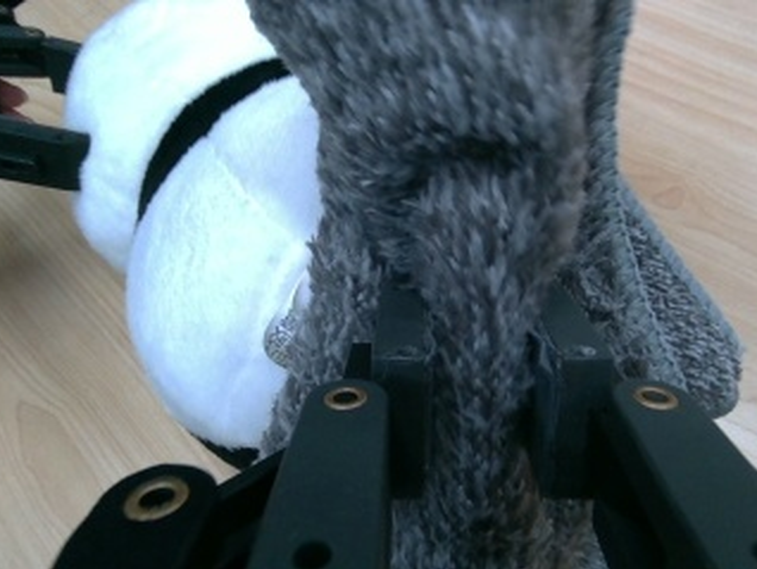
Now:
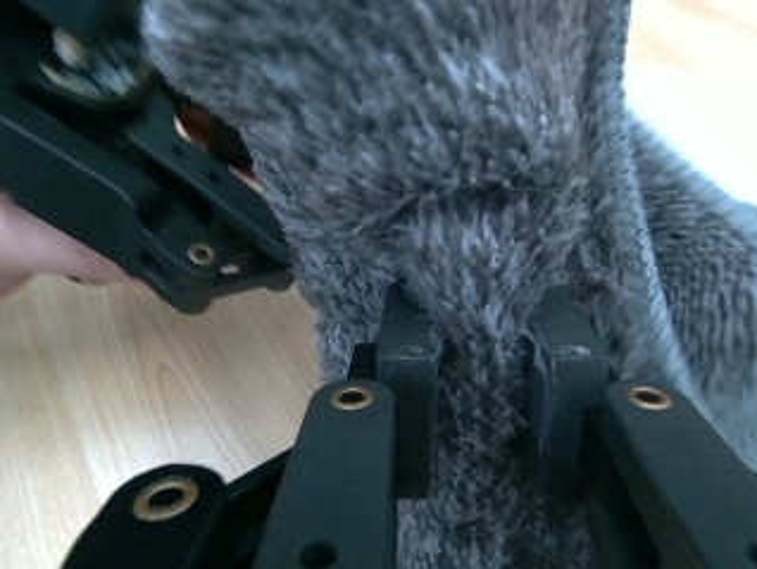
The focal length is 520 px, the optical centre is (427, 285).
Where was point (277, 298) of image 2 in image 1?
[68, 259]
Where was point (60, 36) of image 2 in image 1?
out of view
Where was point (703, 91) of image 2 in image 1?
hidden
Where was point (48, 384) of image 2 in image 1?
out of view
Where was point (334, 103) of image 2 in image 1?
moved
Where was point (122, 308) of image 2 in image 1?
out of view
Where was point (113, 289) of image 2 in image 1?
out of view
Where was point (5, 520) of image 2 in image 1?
out of view
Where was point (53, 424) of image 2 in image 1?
out of view
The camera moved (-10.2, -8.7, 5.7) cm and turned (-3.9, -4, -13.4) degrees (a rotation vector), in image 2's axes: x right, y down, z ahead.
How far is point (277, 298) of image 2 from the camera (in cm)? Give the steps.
Same point in image 1: (68, 259)
Lens distortion: small
With the camera's turn undone = (68, 259) rotated by (3.9, 4, 13.4) degrees = (134, 150)
Parallax in y = 150 - 298 = -148 px
Pixels from centre = 150 - 285 = -135 px
Depth = (focal length * move down - pixels from centre * move ahead) / parallax = (520 * (-8.7) - (-135) * 5.7) / (-148) = (-4524 - (-769.5)) / (-148) = -3754.5 / (-148) = 25.4 cm
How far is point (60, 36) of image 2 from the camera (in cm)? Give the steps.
Same point in image 1: out of view, so can't triangulate
Estimated depth ≈ 11.2 cm
